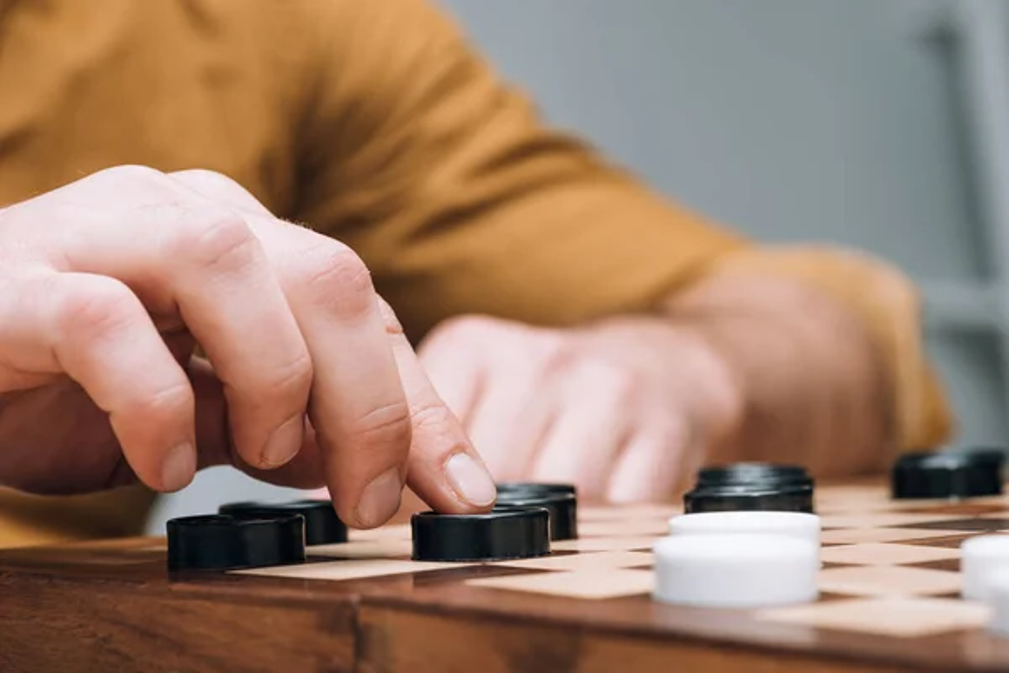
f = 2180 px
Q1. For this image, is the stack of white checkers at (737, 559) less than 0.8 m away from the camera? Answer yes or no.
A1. yes

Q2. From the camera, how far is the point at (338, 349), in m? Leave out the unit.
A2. 0.516

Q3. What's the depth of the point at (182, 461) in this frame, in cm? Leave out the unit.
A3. 50.5

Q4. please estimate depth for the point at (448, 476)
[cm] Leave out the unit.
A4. 52.9

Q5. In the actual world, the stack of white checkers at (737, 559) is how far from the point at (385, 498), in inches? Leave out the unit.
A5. 5.7

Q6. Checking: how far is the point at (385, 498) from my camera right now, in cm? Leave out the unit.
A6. 52.6

